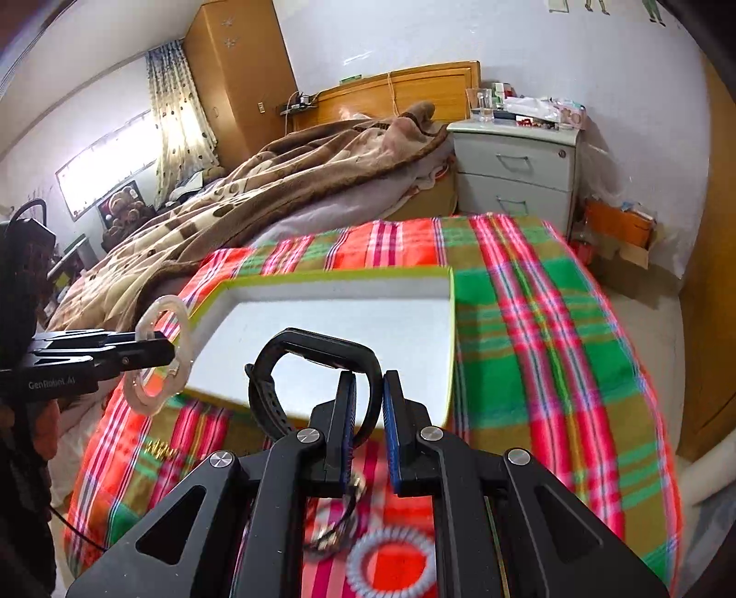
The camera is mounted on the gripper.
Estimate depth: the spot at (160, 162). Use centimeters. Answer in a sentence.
The camera is 167.6 centimetres from the spot at (160, 162).
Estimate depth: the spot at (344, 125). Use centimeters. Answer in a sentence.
The camera is 119.3 centimetres from the spot at (344, 125).
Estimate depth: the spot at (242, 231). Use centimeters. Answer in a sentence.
The camera is 57.7 centimetres from the spot at (242, 231).
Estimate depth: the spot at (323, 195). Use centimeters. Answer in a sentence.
The camera is 62.3 centimetres from the spot at (323, 195).
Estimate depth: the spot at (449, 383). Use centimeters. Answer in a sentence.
The camera is 15.9 centimetres from the spot at (449, 383).
